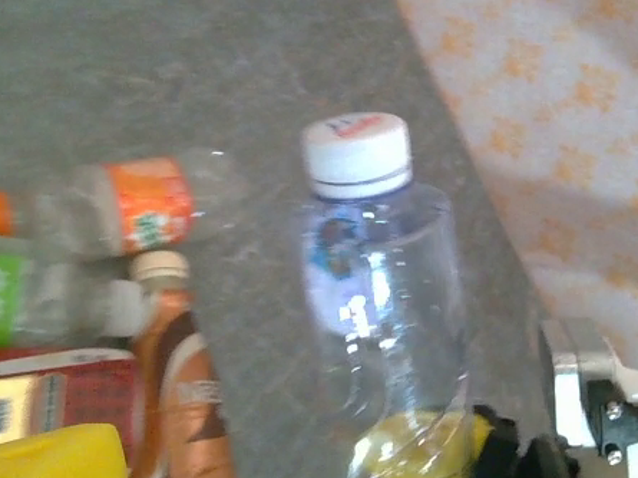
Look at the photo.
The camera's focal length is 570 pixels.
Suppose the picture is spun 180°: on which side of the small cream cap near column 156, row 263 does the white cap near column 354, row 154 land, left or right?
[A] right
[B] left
[B] left
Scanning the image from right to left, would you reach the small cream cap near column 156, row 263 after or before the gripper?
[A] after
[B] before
[A] after
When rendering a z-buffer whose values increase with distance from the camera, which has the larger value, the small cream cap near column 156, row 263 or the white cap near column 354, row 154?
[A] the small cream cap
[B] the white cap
[A] the small cream cap
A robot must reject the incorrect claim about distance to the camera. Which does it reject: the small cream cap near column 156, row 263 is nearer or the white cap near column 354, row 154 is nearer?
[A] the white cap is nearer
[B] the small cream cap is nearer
[B] the small cream cap is nearer
